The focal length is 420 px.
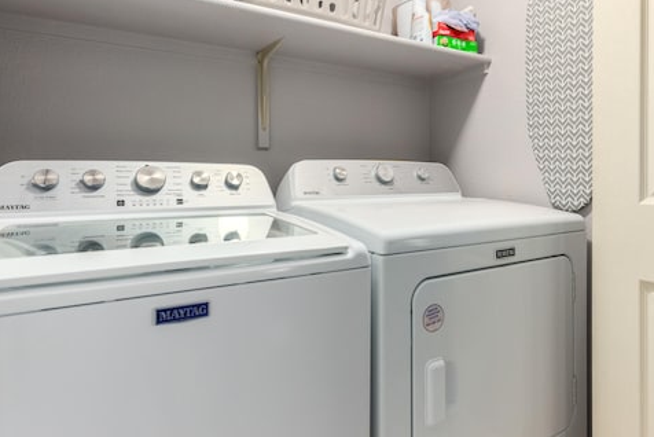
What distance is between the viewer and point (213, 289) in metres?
0.80

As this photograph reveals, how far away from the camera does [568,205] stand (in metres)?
1.44

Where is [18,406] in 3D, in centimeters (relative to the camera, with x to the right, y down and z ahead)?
(-45, 27, 70)

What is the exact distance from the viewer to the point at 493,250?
3.59ft

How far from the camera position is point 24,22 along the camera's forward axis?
54.1 inches

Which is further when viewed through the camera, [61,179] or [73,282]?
[61,179]

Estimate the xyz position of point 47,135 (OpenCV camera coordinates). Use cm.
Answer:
(-88, -27, 144)

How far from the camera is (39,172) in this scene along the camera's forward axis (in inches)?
48.9

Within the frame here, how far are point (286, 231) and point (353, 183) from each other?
24.1 inches

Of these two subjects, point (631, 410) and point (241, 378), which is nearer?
point (241, 378)

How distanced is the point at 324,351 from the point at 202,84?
1.15 meters

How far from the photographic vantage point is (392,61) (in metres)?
1.75

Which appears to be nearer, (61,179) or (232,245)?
(232,245)

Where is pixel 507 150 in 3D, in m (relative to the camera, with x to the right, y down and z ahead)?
(0.76, -0.28, 1.69)

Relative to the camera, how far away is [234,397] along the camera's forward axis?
0.83 meters

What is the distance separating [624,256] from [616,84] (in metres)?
0.45

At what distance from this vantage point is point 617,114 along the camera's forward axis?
102 centimetres

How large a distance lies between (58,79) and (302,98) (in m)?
0.84

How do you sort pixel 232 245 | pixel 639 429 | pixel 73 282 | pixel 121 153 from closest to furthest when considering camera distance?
1. pixel 73 282
2. pixel 232 245
3. pixel 639 429
4. pixel 121 153

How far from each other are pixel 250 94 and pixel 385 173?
62cm

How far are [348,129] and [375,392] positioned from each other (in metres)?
1.21

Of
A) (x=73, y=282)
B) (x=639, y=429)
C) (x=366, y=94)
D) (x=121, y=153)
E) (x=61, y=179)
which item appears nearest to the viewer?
(x=73, y=282)

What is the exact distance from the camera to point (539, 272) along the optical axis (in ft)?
3.88
